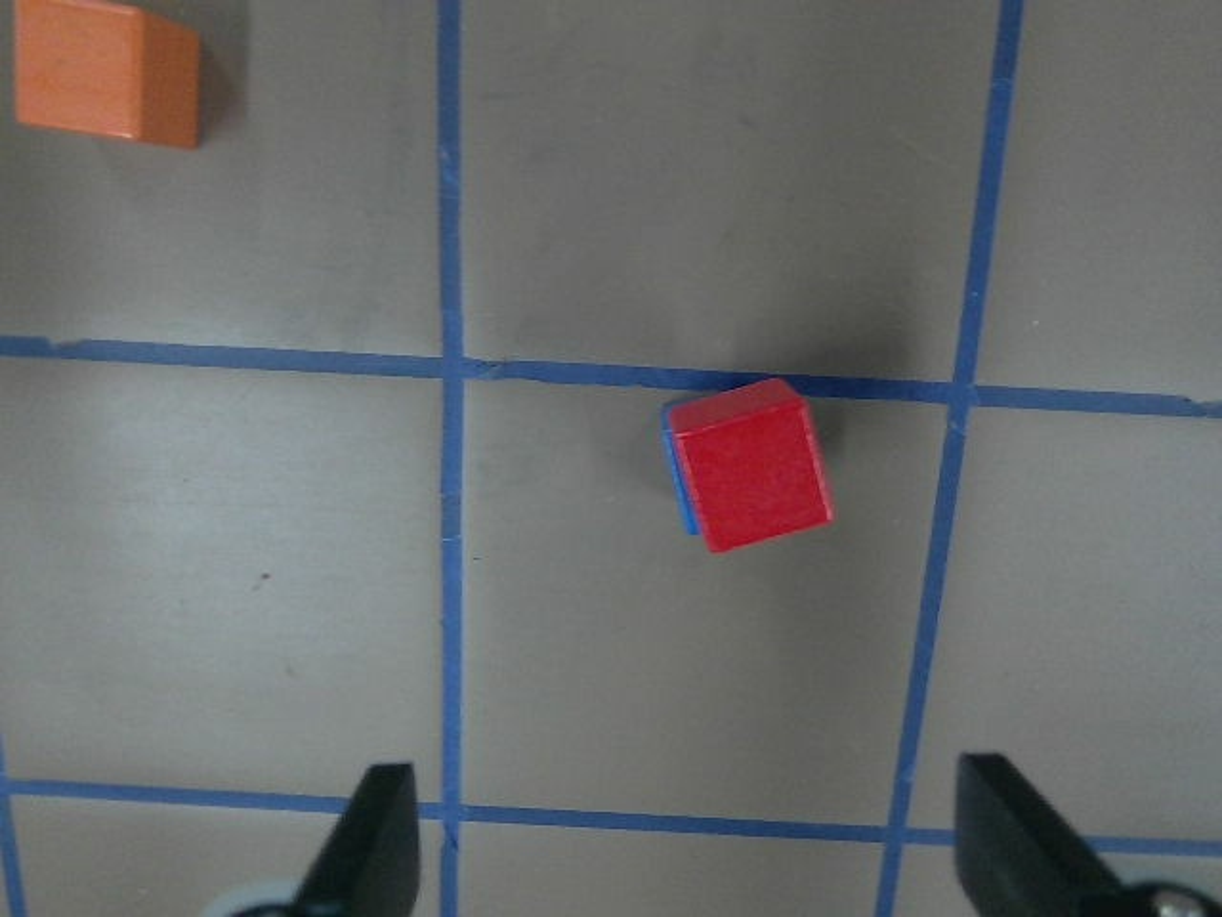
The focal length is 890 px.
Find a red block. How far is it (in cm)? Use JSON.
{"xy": [749, 457], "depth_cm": 32.5}
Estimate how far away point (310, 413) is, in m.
0.421
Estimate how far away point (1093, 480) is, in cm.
42.3
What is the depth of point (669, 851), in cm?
47.8
